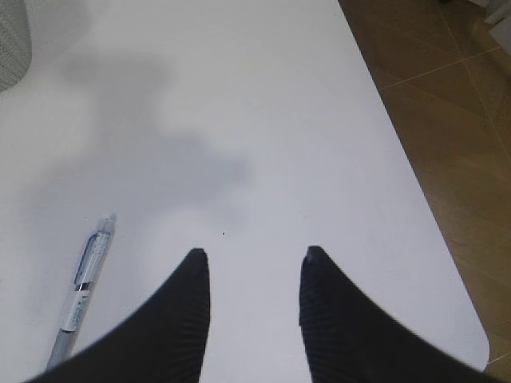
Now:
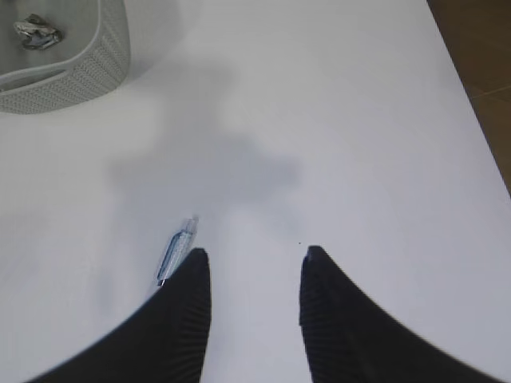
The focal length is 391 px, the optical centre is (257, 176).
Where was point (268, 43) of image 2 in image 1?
[180, 34]
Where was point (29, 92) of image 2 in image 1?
out of view
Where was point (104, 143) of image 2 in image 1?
[6, 144]
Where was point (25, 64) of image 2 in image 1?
out of view
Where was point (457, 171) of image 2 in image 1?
[365, 154]
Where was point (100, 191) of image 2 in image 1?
[4, 195]
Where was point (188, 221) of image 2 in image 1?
[104, 220]
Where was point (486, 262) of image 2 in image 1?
[394, 236]
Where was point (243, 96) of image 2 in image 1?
[156, 89]
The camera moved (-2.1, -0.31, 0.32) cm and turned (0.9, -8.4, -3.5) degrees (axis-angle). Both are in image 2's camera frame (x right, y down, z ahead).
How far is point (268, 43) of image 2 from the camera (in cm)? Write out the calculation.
In image 1: (180, 34)
Lens distortion: small
With the camera's turn undone = (180, 34) rotated by (-0.9, 8.4, 3.5) degrees = (247, 41)
Parallax in x = 247 - 268 = -21 px
Pixels from centre = 247 - 257 = -10 px
Depth = (focal length * move right - pixels from centre * move ahead) / parallax = (391 * (-2.1) - (-10) * 0.32) / (-21) = (-821.1 - (-3.2)) / (-21) = -817.9 / (-21) = 38.9 cm
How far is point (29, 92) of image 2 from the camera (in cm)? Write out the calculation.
In image 1: out of view, so can't triangulate
Depth by eye ≈ 32.2 cm
